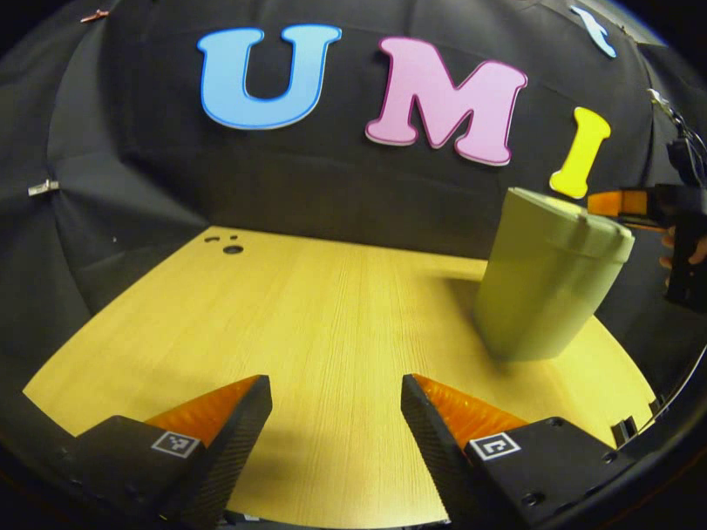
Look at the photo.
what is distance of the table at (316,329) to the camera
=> The table at (316,329) appears at a camera distance of 17.7 inches.
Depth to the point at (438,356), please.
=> Relative to the camera, the point at (438,356) sits at a depth of 16.8 inches.
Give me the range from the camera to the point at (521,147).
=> Looking through the camera, the point at (521,147) is about 20.7 inches away.
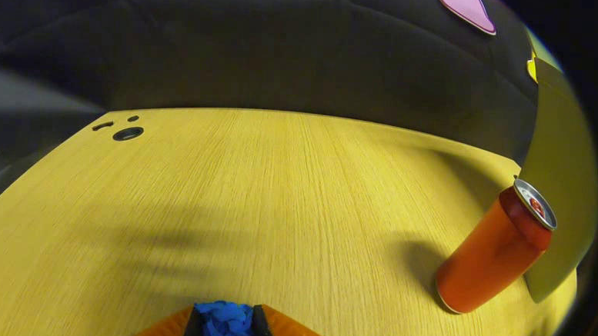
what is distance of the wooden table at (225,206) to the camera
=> The wooden table at (225,206) appears at a camera distance of 8.5 inches.
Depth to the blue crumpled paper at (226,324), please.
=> Relative to the camera, the blue crumpled paper at (226,324) sits at a depth of 4.1 inches.
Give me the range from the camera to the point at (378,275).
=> Looking through the camera, the point at (378,275) is about 7.0 inches away.
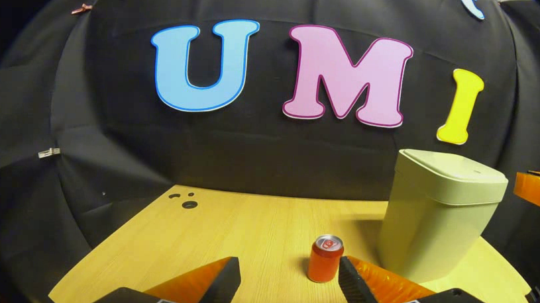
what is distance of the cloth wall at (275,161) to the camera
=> The cloth wall at (275,161) appears at a camera distance of 25.4 inches.
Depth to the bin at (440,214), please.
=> Relative to the camera, the bin at (440,214) sits at a depth of 9.1 inches.
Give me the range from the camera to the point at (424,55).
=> Looking through the camera, the point at (424,55) is about 17.9 inches away.
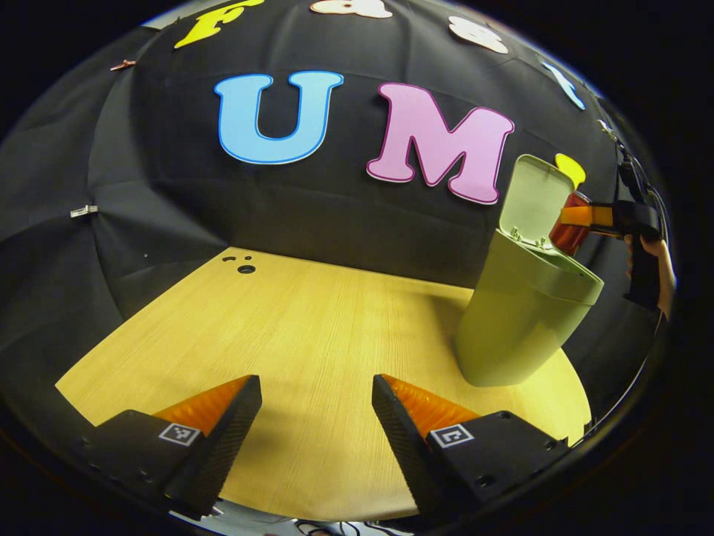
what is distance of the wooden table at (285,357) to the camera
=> The wooden table at (285,357) appears at a camera distance of 14.8 inches.
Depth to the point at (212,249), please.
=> Relative to the camera, the point at (212,249) sits at a depth of 26.5 inches.
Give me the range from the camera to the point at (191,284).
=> Looking through the camera, the point at (191,284) is about 19.9 inches away.
